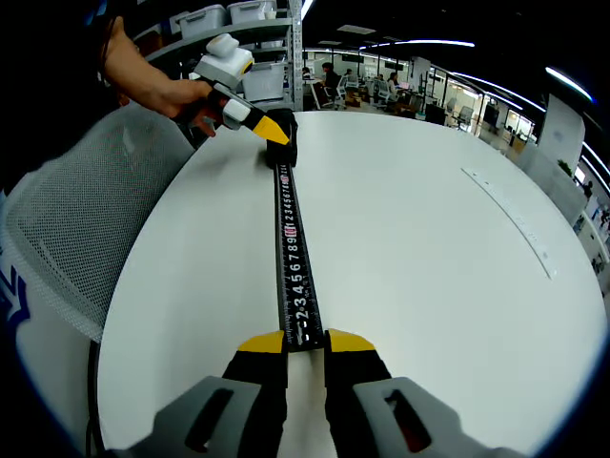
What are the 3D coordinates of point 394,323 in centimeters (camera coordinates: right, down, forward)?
(6.4, 6.6, 13.3)

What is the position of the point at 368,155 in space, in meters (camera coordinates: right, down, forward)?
(0.108, -0.148, 0.336)

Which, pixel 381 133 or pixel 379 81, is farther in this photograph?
pixel 379 81

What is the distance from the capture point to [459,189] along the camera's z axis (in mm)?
272

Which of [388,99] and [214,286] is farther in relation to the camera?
[388,99]

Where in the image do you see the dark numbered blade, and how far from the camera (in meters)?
(294, 262), 0.159 meters

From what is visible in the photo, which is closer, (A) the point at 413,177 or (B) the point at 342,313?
(B) the point at 342,313

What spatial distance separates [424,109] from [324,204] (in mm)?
5084

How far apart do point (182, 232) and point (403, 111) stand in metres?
4.827

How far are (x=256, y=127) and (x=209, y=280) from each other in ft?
0.666

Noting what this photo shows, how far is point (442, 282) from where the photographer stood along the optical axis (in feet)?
0.507

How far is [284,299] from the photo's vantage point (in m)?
0.133

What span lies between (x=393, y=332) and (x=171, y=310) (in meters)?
0.182

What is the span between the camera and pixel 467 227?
0.206 meters

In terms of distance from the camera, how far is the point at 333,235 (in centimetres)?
19.7

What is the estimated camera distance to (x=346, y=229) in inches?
7.99

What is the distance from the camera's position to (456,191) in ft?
0.872

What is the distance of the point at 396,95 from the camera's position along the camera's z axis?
3.727 m
